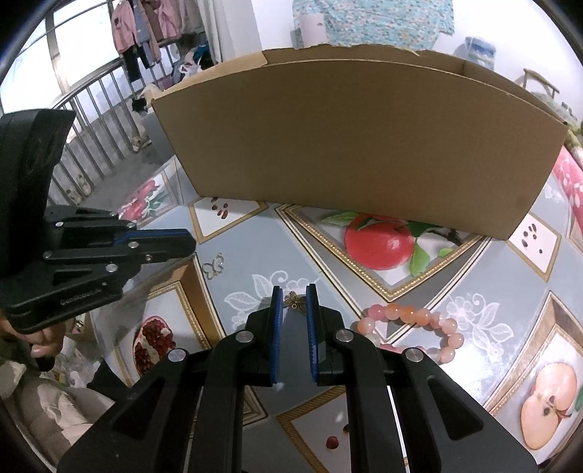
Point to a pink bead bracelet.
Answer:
(412,333)

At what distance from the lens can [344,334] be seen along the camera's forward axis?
0.080m

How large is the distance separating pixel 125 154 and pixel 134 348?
243.8 cm

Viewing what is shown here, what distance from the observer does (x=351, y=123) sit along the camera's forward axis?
115 millimetres

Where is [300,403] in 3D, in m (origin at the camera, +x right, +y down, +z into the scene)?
(0.001, 0.096, 0.105)

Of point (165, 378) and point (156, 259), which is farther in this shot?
point (156, 259)

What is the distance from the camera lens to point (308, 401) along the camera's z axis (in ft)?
0.344

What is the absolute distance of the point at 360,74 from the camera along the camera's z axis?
0.088m

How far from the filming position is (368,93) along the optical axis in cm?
9.6

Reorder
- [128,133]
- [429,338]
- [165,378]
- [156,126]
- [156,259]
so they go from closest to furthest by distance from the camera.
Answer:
[165,378], [429,338], [156,259], [156,126], [128,133]

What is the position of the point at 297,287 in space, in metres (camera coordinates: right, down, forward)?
(-0.001, 0.033, 0.151)

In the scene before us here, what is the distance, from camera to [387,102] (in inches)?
3.78

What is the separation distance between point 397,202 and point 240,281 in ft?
0.431

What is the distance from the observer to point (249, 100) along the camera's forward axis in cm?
12.0

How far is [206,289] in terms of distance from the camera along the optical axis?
161 millimetres

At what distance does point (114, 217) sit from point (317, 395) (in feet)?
0.710

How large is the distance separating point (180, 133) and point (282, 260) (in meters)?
0.142

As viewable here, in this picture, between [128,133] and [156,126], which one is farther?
[128,133]

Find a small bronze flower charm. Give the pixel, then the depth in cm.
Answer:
[296, 302], 14.4 cm
